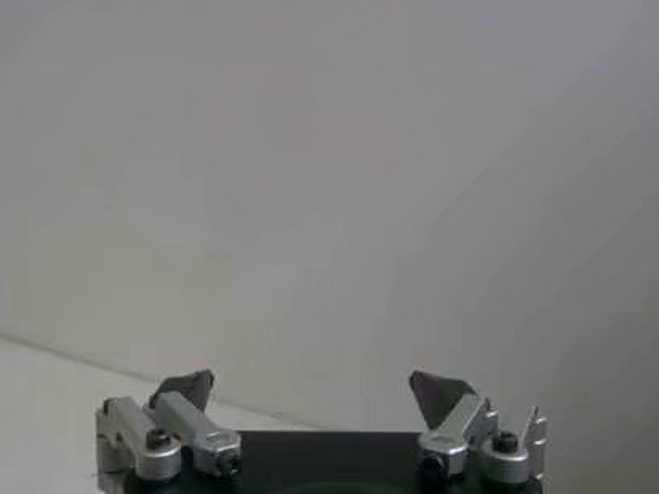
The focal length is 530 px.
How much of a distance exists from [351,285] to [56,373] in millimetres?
347

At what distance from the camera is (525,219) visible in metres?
0.562

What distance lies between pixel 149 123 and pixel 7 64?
0.190 meters

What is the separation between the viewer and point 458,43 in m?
0.548

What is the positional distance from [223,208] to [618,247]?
41.8 cm

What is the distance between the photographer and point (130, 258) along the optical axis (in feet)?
1.954

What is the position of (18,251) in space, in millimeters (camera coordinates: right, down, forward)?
(-378, 6, 606)

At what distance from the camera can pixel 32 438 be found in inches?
17.34

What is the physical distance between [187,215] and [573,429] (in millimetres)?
486

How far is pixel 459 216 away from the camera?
1.855ft

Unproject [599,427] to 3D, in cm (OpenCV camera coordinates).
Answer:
(28.9, 19.5, 58.1)

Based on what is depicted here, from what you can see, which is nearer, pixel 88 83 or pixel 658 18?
pixel 658 18

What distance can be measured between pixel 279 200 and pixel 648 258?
15.22 inches

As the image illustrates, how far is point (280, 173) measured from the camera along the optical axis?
57.4 cm

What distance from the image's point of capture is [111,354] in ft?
1.994

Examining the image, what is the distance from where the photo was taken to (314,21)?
55.7 centimetres

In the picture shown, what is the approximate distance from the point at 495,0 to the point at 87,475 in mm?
583

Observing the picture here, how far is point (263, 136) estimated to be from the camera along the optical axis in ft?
1.874

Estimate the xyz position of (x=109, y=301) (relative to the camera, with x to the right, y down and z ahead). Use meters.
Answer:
(-0.262, 0.065, 0.602)
